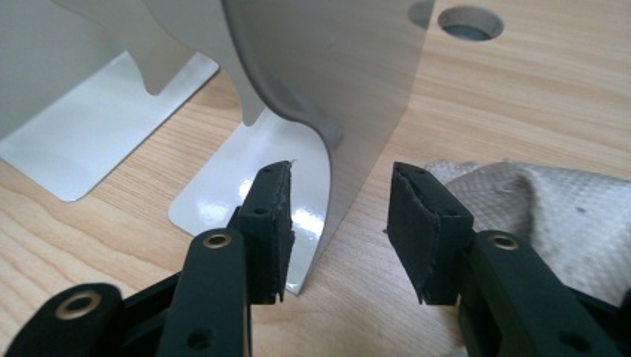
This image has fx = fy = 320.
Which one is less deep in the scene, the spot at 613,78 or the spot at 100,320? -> the spot at 100,320
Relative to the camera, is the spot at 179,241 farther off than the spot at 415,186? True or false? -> true
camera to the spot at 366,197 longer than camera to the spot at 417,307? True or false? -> true
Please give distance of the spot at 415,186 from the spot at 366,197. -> 8.6 centimetres
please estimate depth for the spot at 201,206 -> 17.5 centimetres
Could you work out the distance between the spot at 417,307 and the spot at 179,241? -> 11.9 centimetres
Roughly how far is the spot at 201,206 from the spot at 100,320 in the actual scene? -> 12.7 centimetres
